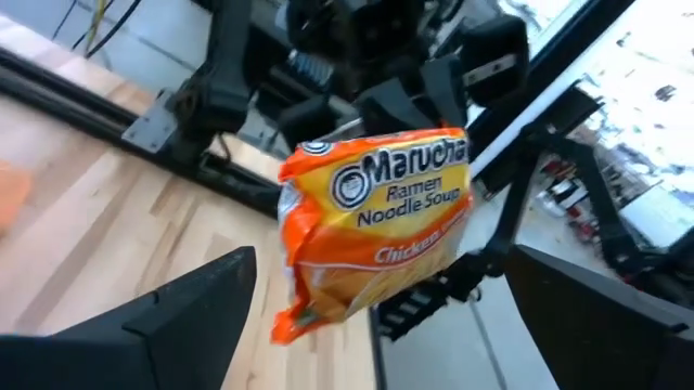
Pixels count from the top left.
What depth would a depth sensor at the camera report for the point at (245, 167)? (Unit: cm) Round it. Don't use digits. sixty-five centimetres
What depth would a depth sensor at the camera report for the point at (73, 64)? (Unit: cm) Round it. Don't use digits. fifty-seven centimetres
What depth would a depth sensor at the camera report for the point at (416, 352)? (Unit: cm) Round it. Don't use digits. one hundred eighty-nine centimetres
What depth would a depth sensor at the camera report for the point at (477, 337)? (Unit: cm) Round it. Don't use digits. two hundred thirty-five centimetres
What depth would a depth sensor at the camera report for the point at (20, 29)? (Unit: cm) Round it. Don't use digits. fifty-five centimetres
What depth would a depth sensor at the camera report for the point at (628, 183)? (Unit: cm) Round it. Don't use digits. three hundred ninety-eight centimetres
Work out how far the point at (73, 64) is from the point at (20, 29). (Unit: cm) Round it. Don't use digits. nine centimetres
